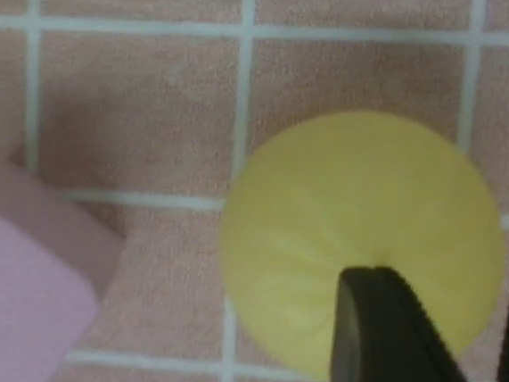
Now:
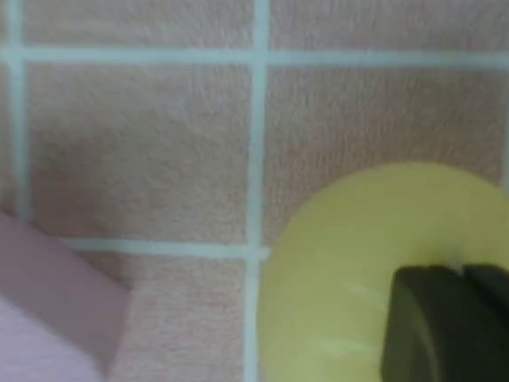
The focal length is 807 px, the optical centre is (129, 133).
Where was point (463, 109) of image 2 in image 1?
[421, 82]
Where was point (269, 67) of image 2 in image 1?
[255, 40]
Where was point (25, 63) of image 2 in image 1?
[42, 32]
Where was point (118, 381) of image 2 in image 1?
[109, 322]
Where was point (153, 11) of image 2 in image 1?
out of view
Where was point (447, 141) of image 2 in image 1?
[406, 110]
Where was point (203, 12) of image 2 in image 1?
out of view
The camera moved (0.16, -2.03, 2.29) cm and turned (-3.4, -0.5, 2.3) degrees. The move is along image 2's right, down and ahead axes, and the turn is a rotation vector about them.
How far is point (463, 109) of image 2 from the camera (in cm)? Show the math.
Match in image 1: (421, 82)
Lens distortion: small
Corrected for the turn = (421, 82) rotated by (3.4, 0.5, -2.3) degrees = (427, 21)
Disparity in y = 21 − 109 = -88 px
Pixels from centre = 21 − 133 = -112 px
Depth = (focal length × move down − pixels from centre × move ahead) / disparity = (807 × (-2.03) − (-112) × 2.29) / (-88) = (-1638.21 − (-256.48)) / (-88) = -1381.73 / (-88) = 15.7 cm
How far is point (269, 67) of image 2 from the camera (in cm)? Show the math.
Match in image 1: (255, 40)
Lens distortion: small
Corrected for the turn = (255, 40) rotated by (3.4, 0.5, -2.3) degrees = (259, -14)
Disparity in y = -14 − 67 = -81 px
Pixels from centre = -14 − 133 = -147 px
Depth = (focal length × move down − pixels from centre × move ahead) / disparity = (807 × (-2.03) − (-147) × 2.29) / (-81) = (-1638.21 − (-336.63)) / (-81) = -1301.58 / (-81) = 16.1 cm
